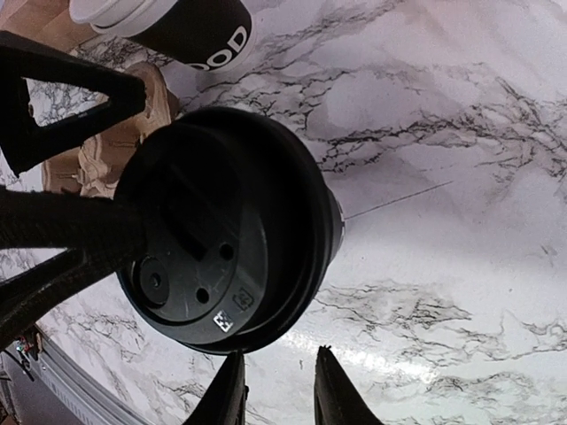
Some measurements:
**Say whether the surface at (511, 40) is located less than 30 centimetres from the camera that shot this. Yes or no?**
yes

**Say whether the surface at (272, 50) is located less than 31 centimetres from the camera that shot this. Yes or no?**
yes

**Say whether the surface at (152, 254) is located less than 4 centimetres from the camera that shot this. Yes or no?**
no

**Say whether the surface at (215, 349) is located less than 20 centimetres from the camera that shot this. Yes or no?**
yes

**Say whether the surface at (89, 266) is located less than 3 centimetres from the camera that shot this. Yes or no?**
no

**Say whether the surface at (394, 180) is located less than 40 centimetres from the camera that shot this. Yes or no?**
yes

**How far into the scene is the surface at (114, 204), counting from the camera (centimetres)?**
6.2 centimetres

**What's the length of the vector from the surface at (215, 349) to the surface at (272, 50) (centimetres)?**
21.0 centimetres

